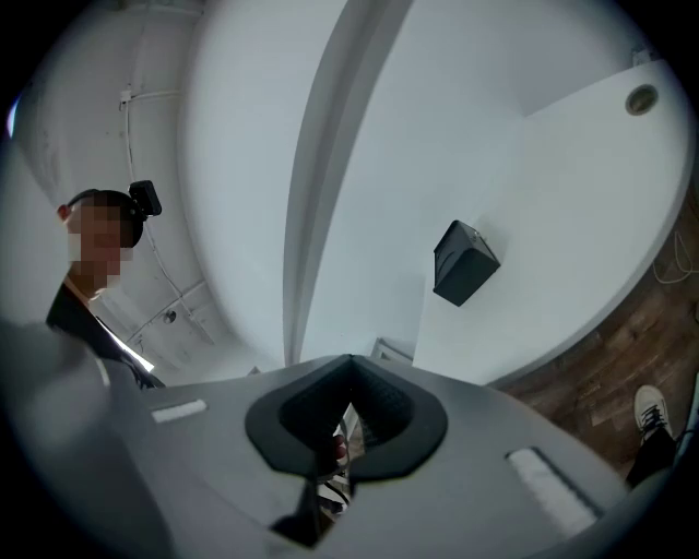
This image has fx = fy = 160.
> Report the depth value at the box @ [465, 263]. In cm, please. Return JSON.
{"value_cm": 29.5}
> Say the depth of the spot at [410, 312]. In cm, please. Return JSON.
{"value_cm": 88.3}
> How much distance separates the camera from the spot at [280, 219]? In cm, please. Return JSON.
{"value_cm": 71.3}
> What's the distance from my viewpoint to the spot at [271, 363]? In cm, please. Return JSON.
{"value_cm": 256.2}
